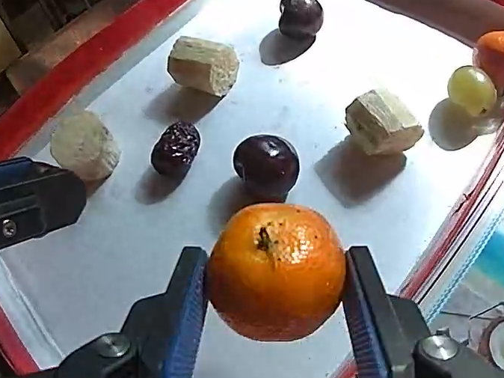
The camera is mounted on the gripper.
Consider the mandarin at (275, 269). Is the green grape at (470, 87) to its right or its left in the image?
Right

To get to the green grape, which way along the depth axis does the mandarin move, closer to the camera or farther from it?
Farther

Ignoring left and right, is the mandarin up or down from the green grape in the picture?
Down

In terms of width, is the mandarin smaller than 0.06 m?
Yes

